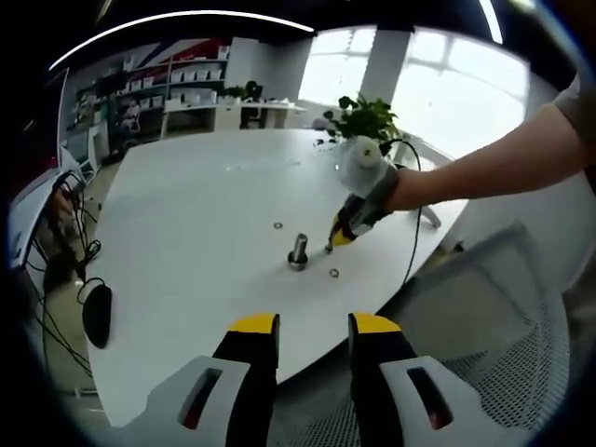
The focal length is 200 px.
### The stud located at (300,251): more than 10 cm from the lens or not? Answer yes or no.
Yes

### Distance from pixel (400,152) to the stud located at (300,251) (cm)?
115.7 cm

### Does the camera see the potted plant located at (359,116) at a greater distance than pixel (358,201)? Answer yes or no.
Yes

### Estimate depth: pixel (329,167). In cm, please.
80.3 cm

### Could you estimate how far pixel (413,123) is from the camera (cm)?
227.9 cm

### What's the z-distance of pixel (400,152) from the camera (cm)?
115.1 cm

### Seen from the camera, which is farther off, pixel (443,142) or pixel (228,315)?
Pixel (443,142)

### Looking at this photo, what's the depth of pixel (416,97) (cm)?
205.9 cm

